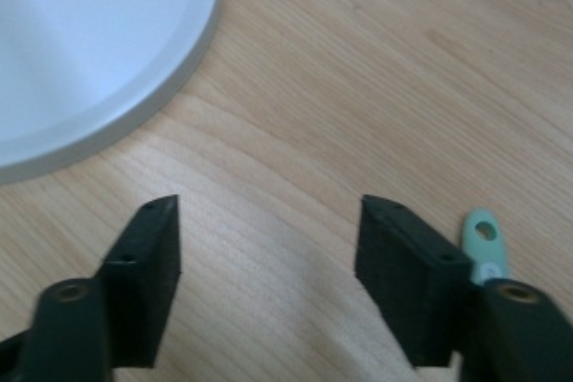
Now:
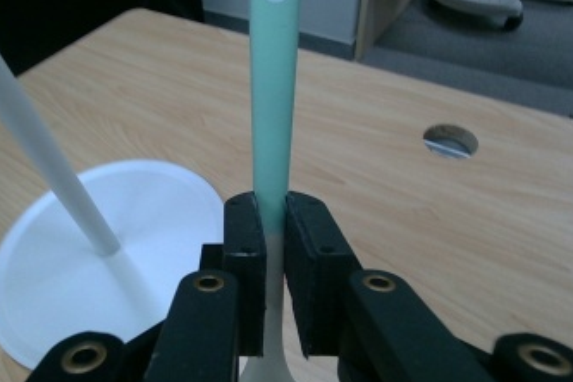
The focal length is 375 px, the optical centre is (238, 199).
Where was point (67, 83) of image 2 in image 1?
out of view
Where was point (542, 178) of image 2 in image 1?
out of view
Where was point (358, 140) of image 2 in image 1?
out of view
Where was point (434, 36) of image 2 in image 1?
out of view
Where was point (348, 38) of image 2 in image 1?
out of view
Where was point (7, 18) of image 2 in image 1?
out of view
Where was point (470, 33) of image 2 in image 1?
out of view
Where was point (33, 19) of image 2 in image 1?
out of view
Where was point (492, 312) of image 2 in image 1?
out of view
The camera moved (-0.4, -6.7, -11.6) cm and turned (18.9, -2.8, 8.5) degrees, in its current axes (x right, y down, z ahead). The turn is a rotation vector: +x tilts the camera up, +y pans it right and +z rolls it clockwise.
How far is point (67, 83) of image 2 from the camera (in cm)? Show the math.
Same point in image 1: out of view, so can't triangulate
Depth ≈ 51.6 cm
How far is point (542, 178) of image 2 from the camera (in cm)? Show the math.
Same point in image 1: out of view, so can't triangulate
Depth ≈ 32.8 cm
